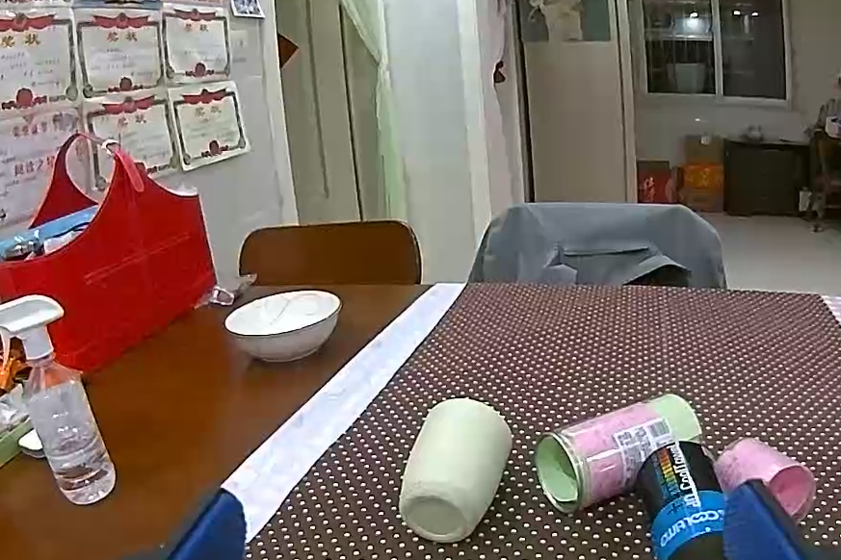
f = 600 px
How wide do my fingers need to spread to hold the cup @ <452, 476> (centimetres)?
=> 7.1cm
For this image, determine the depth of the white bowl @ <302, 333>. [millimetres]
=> 761mm
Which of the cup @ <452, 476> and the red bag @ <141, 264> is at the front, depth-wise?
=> the cup
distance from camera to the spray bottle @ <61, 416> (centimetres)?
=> 46.8cm
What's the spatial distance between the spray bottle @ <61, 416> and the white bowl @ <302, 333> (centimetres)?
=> 34.8cm
